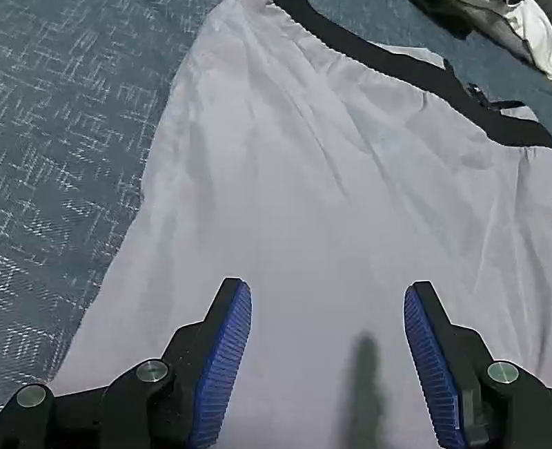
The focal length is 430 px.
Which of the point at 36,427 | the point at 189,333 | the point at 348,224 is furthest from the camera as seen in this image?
the point at 348,224

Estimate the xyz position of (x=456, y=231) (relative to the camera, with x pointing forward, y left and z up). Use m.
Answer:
(0.232, -0.103, -0.006)

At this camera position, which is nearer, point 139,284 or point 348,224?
point 139,284

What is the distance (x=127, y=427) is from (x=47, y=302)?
10.4cm

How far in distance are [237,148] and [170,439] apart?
14.6 cm

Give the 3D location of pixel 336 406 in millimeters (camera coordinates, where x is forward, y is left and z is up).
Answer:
(148, -21, -67)

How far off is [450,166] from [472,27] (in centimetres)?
41.0

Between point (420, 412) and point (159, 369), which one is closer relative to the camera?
point (159, 369)

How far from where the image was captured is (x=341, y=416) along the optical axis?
0.146 metres

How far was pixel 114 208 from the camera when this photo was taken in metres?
0.184

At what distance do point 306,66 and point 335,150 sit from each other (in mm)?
63

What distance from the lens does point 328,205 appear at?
0.650ft

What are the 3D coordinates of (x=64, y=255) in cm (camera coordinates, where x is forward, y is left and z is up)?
(16.3, 8.7, -1.4)

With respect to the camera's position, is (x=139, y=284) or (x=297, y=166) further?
(x=297, y=166)

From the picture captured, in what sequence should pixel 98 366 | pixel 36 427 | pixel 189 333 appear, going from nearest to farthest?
pixel 36 427 → pixel 189 333 → pixel 98 366

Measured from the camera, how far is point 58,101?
19.9 centimetres

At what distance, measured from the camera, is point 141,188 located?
195mm

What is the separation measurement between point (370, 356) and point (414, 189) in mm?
109

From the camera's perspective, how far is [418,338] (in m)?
0.105

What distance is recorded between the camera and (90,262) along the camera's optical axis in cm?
16.7

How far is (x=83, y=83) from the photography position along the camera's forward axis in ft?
0.693

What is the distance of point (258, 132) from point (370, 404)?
0.132m

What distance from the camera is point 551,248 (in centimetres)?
26.9
